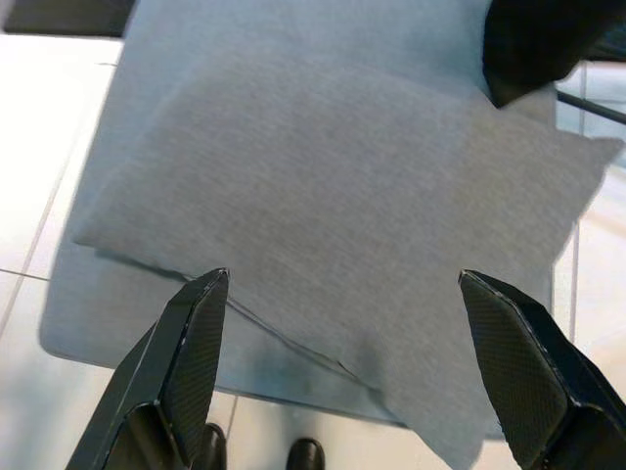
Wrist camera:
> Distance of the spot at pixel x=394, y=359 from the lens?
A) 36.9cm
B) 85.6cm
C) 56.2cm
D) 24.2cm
D)
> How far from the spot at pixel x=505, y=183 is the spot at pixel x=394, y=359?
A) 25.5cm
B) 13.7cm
B)
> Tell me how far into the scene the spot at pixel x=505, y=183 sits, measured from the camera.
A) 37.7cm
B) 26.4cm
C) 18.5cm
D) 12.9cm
B)
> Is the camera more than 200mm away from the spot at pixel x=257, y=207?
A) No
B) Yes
B)
